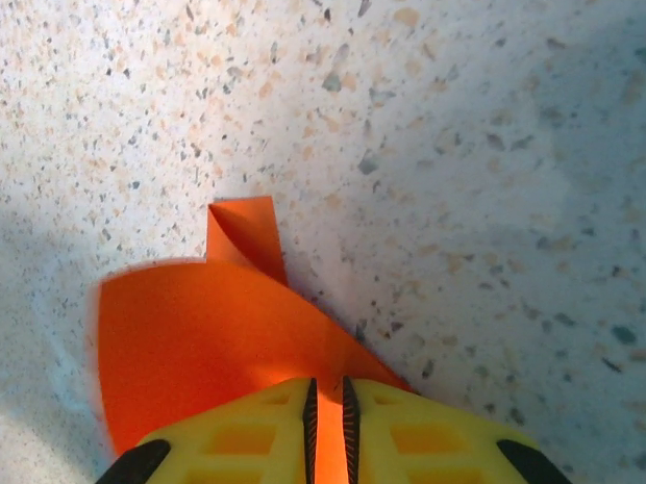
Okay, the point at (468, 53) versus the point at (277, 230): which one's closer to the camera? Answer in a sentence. Between the point at (277, 230) and the point at (468, 53), the nearer to the camera turns out to be the point at (468, 53).
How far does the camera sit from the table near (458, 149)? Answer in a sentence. Measured from the camera, the table near (458, 149) is 6.9 cm away.
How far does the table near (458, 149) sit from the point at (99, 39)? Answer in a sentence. The real-world distance between the point at (99, 39) and the table near (458, 149) is approximately 10.5 cm.
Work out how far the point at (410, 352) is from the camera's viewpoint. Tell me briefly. The point at (410, 352) is at a depth of 8.5 cm.
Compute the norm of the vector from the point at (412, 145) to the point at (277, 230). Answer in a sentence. A straight line from the point at (412, 145) to the point at (277, 230) would be 3.8 cm long.
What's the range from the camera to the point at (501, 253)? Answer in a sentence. In this image, the depth of the point at (501, 253) is roughly 6.9 cm.
